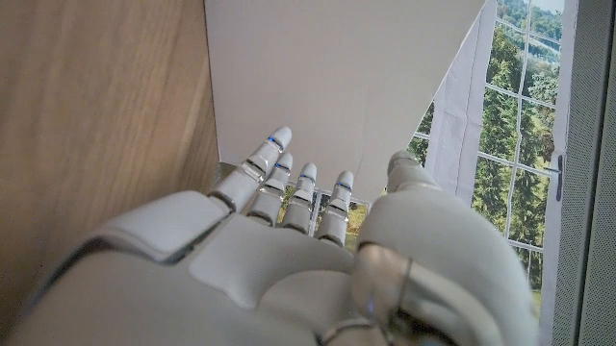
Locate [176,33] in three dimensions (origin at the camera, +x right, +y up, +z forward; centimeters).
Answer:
(-9.2, 9.2, 14.5)

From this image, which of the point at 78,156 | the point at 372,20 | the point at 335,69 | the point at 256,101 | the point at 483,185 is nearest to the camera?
the point at 78,156

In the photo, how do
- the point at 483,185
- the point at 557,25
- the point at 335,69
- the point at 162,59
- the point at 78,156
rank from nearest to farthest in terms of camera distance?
the point at 78,156 → the point at 162,59 → the point at 335,69 → the point at 483,185 → the point at 557,25

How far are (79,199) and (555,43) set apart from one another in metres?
1.08

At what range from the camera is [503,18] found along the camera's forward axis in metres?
0.64

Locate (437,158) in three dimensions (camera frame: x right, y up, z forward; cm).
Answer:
(32.9, 5.5, 56.1)

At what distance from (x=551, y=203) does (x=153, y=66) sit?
888mm

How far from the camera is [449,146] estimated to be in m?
0.57

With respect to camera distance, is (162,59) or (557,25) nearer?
(162,59)

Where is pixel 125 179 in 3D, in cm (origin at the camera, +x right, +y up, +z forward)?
(-11.5, 0.1, 13.2)

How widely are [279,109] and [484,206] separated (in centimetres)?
61.1

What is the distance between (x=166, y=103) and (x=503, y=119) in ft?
2.58

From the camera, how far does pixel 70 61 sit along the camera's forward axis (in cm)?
9.0

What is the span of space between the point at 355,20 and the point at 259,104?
10.7 cm

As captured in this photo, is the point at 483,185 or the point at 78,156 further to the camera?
the point at 483,185

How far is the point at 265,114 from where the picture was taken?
0.22 meters

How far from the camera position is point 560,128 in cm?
61.7

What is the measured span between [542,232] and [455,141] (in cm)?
32.2

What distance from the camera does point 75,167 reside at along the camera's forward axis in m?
0.10

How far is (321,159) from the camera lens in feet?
0.78

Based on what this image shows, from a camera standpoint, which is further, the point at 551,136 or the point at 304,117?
the point at 551,136

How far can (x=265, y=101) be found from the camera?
209mm

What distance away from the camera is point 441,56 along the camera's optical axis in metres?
0.17
